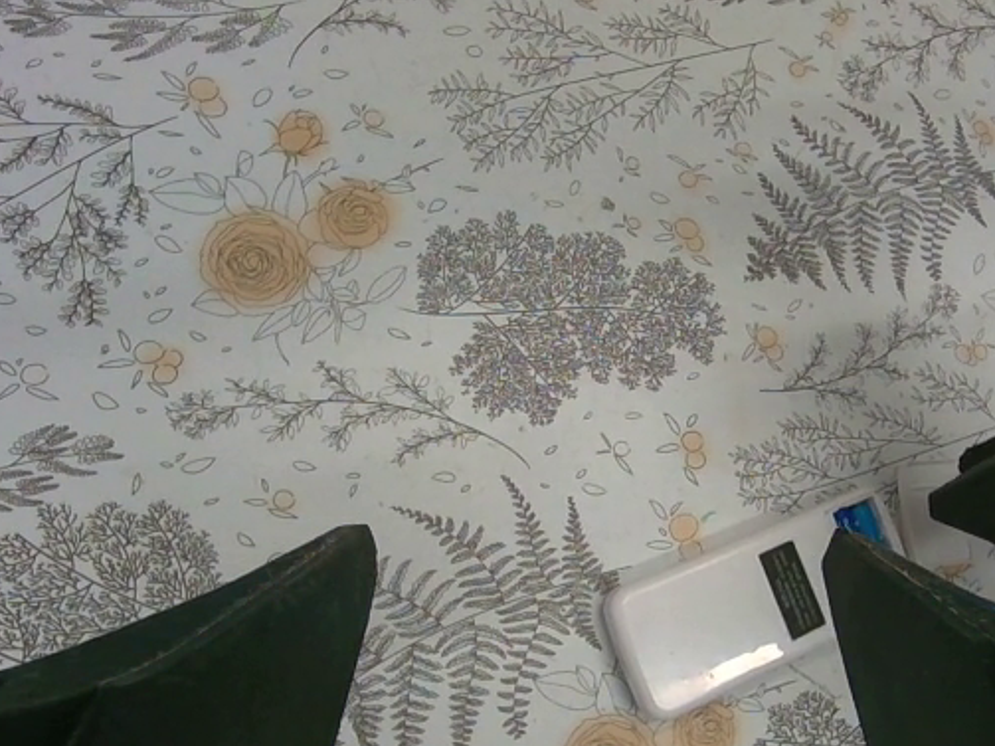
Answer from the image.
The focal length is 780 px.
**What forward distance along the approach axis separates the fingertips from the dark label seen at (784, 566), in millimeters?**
84 millimeters

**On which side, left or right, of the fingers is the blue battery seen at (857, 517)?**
right

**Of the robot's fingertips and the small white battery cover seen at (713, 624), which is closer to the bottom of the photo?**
the small white battery cover seen at (713, 624)

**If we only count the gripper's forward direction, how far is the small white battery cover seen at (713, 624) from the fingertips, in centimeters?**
6.1 centimeters

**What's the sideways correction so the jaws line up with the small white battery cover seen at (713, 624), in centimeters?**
right: 4.2 centimeters

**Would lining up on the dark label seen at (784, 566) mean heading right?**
yes

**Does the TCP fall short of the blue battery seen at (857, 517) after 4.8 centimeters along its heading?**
yes

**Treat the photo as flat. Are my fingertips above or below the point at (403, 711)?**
above

